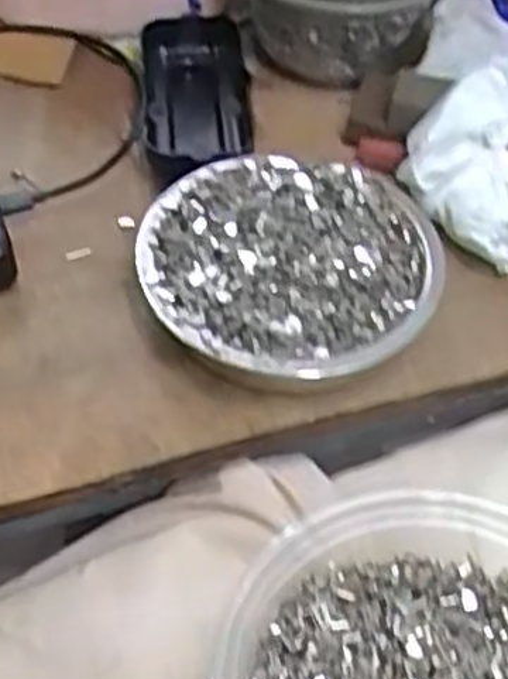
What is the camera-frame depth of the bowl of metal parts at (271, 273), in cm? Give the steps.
Edges: (134, 267), (445, 267)
Physical size across the view ≈ 13.0 cm
Size in the image = 445 − 134 = 311 px
Focal length ≈ 950 px
Depth = focal length × physical size ÷ size in the image = 950 × 13.0 ÷ 311 = 39.7 cm
